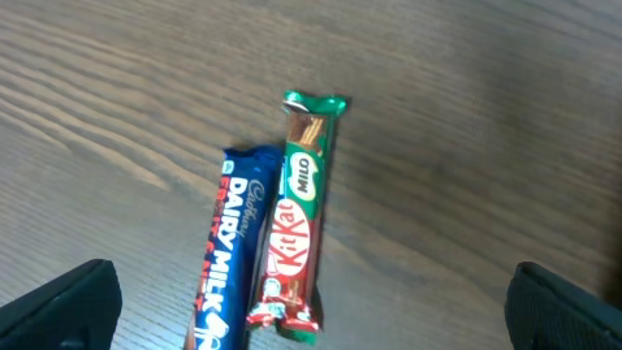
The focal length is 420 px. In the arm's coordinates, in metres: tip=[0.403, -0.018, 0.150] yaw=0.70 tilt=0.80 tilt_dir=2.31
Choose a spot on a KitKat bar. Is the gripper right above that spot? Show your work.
KitKat bar: pixel (281, 309)
Where the gripper would land: (315, 284)
Gap right in the picture ≈ -0.018 m
Gap up in the picture ≈ -0.012 m
Picture right, in the arm's axes = (cos(yaw), sin(yaw)) = (cos(0.70), sin(0.70)) = (0.765, 0.644)
Picture up, in the arm's axes = (-sin(yaw), cos(yaw)) = (-0.644, 0.765)
Move = gap right × picture right + gap up × picture up = -0.018 × (0.765, 0.644) + (-0.012) × (-0.644, 0.765) = (-0.006, -0.021) m
Target = tip + move = (0.403, -0.018) + (-0.006, -0.021) = (0.397, -0.039) m
Length of the move = √((-0.006)² + (-0.021)²) = 0.022 m
Lined up (within 0.02 m)? 0.022 ≥ 0.02, so no
